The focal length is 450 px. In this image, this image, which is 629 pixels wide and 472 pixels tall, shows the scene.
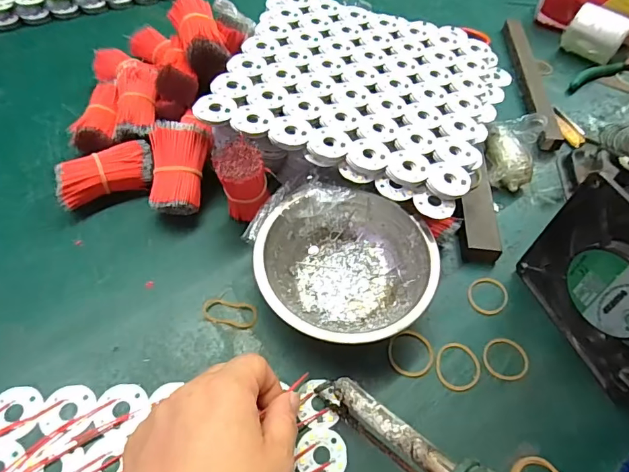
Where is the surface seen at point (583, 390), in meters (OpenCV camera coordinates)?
(0.192, 0.110, 0.314)

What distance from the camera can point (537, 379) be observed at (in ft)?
1.036

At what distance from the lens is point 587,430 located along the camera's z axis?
29.9 centimetres

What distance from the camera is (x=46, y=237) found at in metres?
0.351

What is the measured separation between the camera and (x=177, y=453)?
21.0 centimetres

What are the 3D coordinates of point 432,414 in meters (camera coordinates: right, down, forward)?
(0.079, 0.119, 0.297)

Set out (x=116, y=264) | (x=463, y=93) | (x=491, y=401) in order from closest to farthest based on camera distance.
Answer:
(x=491, y=401)
(x=116, y=264)
(x=463, y=93)

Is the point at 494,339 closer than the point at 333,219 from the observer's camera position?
Yes

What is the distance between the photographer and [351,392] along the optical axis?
0.864ft

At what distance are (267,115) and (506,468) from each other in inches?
11.57

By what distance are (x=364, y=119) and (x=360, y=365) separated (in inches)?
7.36

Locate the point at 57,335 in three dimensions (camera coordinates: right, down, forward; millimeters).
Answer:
(-174, 67, 308)

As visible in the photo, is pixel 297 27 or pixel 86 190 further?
pixel 297 27

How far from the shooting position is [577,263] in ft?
0.995

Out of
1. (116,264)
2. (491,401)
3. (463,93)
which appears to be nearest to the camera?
(491,401)

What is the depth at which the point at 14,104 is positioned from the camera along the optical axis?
42.7cm

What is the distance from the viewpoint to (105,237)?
0.353 m

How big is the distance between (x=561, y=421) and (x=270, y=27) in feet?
1.315

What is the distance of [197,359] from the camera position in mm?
305

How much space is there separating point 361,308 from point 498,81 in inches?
10.21

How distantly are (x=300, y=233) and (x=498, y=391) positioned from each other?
0.184m

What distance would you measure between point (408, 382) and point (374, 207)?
13.4 centimetres
